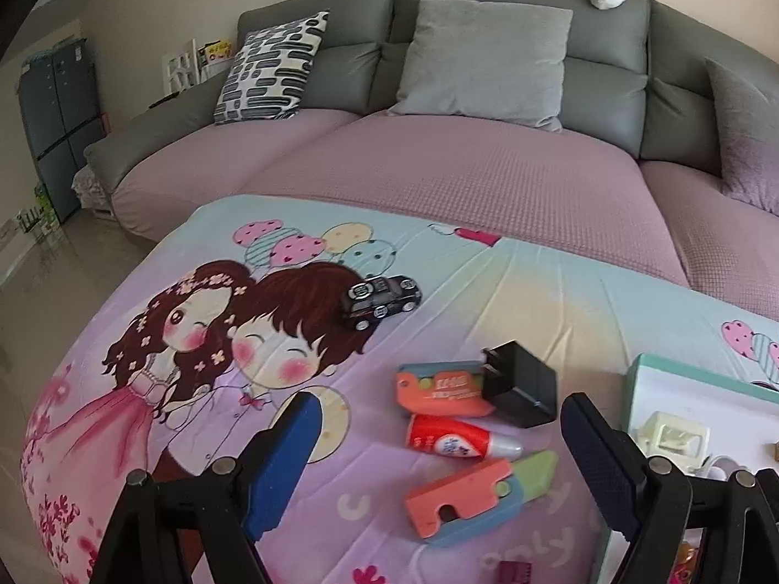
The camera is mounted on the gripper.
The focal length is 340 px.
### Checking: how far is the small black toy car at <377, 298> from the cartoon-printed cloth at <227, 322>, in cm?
15.3 cm.

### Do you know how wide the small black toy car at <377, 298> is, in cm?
3.5 cm.

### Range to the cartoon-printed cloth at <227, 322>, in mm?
277 mm.

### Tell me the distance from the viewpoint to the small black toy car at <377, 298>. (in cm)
27.5 cm.

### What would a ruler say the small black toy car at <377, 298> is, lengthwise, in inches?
2.7 in.

